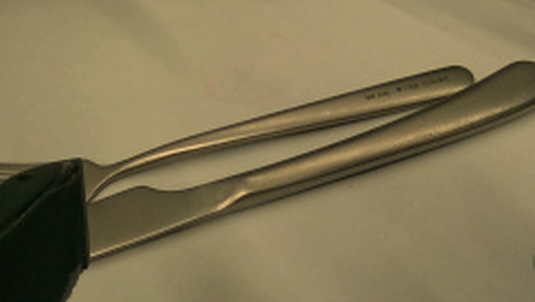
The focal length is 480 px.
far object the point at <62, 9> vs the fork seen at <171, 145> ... the point at <62, 9>
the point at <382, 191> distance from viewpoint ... 14.4 centimetres
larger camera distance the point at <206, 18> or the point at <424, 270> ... the point at <206, 18>
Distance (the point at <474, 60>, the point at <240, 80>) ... 8.5 centimetres
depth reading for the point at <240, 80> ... 18.2 centimetres
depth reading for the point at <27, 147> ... 18.2 centimetres
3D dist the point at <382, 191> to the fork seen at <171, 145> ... 7.3 centimetres
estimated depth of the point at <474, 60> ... 16.8 centimetres
